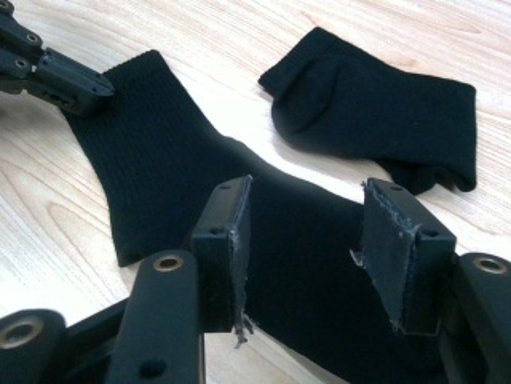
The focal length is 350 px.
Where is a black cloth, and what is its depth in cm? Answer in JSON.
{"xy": [361, 109], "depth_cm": 21.0}
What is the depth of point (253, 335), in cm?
15.8
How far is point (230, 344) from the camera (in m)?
0.16
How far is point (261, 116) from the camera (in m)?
0.22
